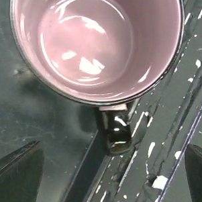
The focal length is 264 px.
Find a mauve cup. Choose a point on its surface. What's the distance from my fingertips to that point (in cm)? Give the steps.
Where the fingertips would meet: pixel (113, 147), depth ≈ 14.9 cm
Mauve cup: pixel (98, 23), depth ≈ 19.4 cm
Forward = object depth - fingertip depth = 19.4 - 14.9 = 4.5 cm
Right of the fingertips ≈ -1.2 cm
Down from the fingertips ≈ -8.7 cm
Total distance = √(forward² + right² + down²) = √(4.5² + (-1.2)² + (-8.7)²) = 9.9 cm
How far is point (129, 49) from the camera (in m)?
0.201
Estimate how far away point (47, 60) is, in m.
0.188
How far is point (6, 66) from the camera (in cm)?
20.1
